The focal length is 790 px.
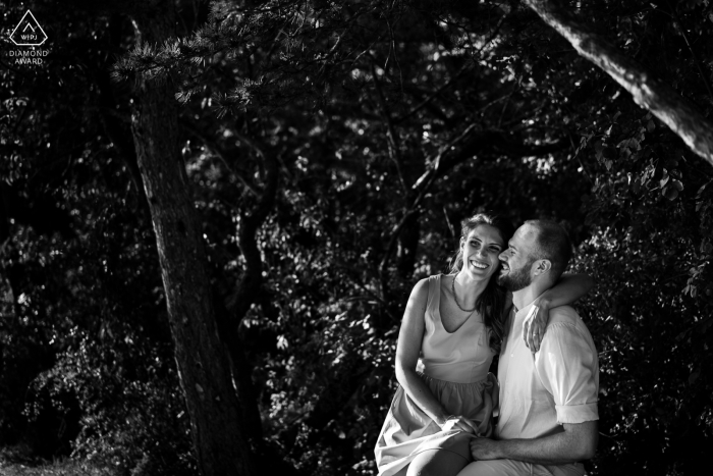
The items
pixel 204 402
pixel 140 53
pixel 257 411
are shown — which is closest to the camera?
pixel 140 53

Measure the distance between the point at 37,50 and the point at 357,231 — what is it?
115 inches

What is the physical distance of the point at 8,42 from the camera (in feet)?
19.4

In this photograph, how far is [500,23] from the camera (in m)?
4.89

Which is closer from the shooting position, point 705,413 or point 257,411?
point 705,413

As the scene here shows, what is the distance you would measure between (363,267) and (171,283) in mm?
1708

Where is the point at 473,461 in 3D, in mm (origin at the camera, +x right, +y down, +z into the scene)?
(445, 851, 3020)

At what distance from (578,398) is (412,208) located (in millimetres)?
3873

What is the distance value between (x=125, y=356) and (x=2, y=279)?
8.00 ft

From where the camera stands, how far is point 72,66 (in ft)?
20.4

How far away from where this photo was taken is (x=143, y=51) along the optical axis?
12.0 ft

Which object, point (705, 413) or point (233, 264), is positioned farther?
point (233, 264)

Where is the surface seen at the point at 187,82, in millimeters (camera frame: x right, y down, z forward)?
(-812, -751, 3812)

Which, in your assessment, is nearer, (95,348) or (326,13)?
(326,13)

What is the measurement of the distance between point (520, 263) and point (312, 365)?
11.5 feet

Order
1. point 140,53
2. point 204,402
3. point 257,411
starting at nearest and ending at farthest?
1. point 140,53
2. point 204,402
3. point 257,411

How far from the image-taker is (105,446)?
6.19 meters

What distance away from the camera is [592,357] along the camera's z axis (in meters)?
2.82

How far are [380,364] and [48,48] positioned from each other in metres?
3.47

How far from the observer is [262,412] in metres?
7.03

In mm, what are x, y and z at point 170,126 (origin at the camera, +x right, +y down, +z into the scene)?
(-1215, -726, 5172)

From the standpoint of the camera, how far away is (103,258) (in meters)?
6.94

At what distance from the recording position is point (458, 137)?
6680mm
